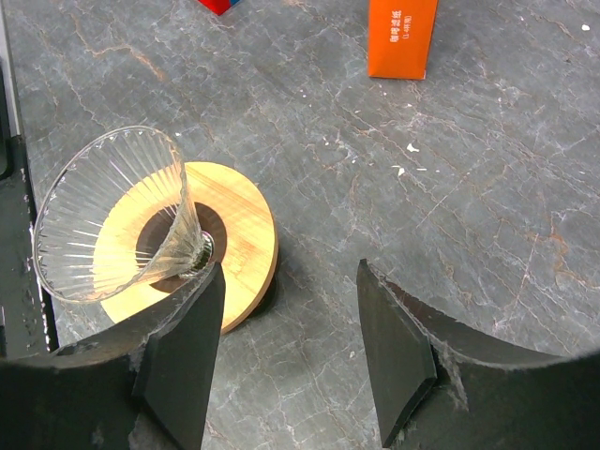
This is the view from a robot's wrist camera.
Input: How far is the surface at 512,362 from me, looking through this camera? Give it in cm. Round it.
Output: Around 6 cm.
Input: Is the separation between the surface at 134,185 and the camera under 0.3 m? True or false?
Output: True.
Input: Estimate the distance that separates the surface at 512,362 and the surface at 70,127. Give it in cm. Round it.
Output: Somewhere around 48 cm.
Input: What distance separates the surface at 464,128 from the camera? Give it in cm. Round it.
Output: Roughly 36 cm from the viewpoint.
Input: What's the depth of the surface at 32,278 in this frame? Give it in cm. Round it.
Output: It's 37 cm away.
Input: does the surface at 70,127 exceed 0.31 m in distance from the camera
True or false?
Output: True.
